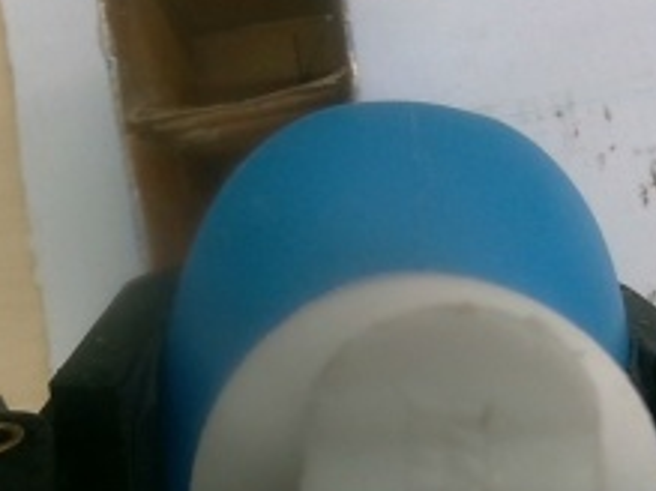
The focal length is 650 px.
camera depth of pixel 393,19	0.446 metres.
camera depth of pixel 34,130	0.459 metres.
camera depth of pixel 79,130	0.457 metres.
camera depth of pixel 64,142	0.457 metres.
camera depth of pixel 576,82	0.442 metres.
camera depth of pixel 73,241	0.456 metres.
